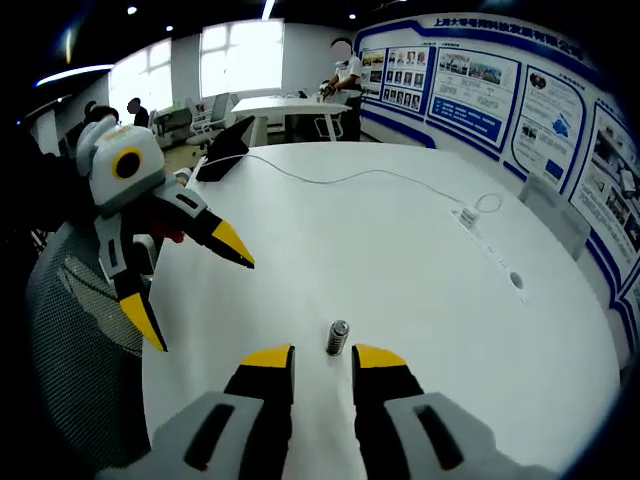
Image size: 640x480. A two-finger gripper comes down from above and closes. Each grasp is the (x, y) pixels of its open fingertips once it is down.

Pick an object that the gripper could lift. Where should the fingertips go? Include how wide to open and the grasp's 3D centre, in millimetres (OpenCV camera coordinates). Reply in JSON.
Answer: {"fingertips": [[316, 334], [356, 346]], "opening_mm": 38, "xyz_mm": [12, 85, 177]}

